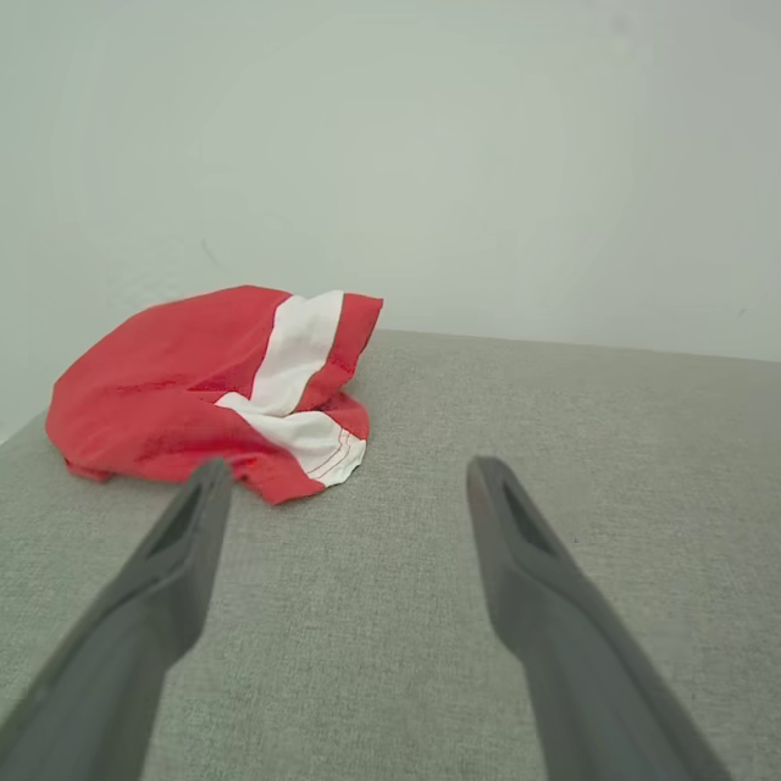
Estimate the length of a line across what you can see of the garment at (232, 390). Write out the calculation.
Real span ≈ 18.9 cm
Edge pixels: (63, 374), (358, 402)
Span in the image = √((358 - 63)² + (402 - 374)²) = 296 px
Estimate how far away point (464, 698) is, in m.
0.214
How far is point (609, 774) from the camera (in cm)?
6.2
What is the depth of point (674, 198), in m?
0.566
